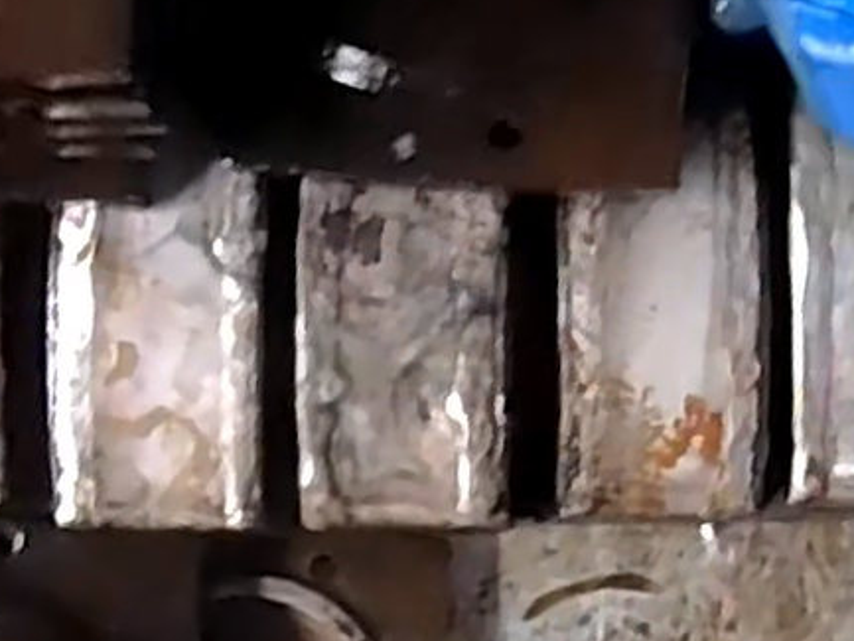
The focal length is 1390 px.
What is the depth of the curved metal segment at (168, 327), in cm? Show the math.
Endpoints: (215, 167), (208, 528)
Actual size ≈ 10.4 cm
Size in the image = √((215 − 208)² + (528 − 167)²) = 361 px
Depth = focal length × actual size ÷ size in the image = 1390 × 10.4 ÷ 361 = 40.0 cm
